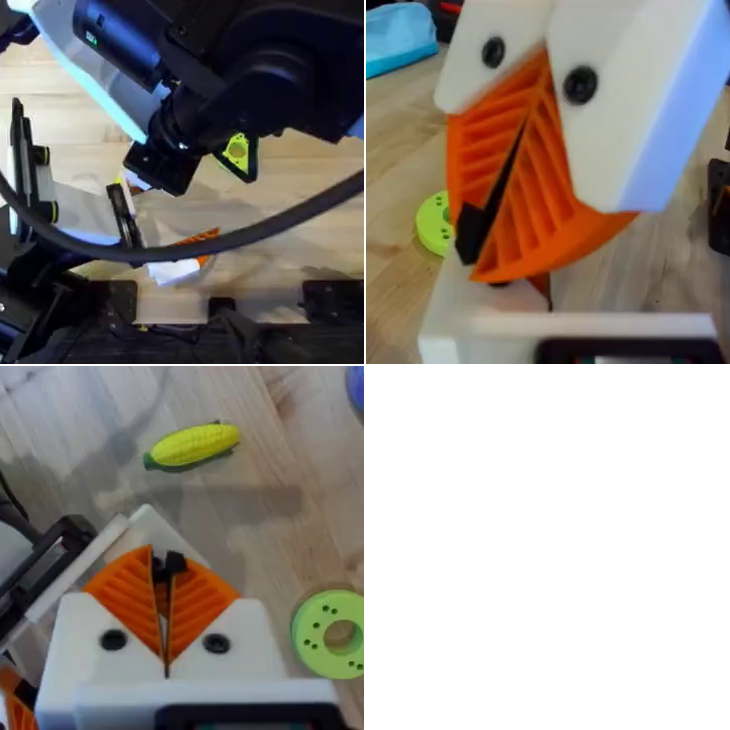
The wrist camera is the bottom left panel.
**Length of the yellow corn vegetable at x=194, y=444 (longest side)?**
I'd guess 3.7 in.

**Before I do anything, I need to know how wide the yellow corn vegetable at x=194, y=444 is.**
I'd put it at 1.4 in.

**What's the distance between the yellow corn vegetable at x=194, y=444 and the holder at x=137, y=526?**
approx 6.4 in

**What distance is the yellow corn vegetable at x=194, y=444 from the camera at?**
That's 13.1 in.

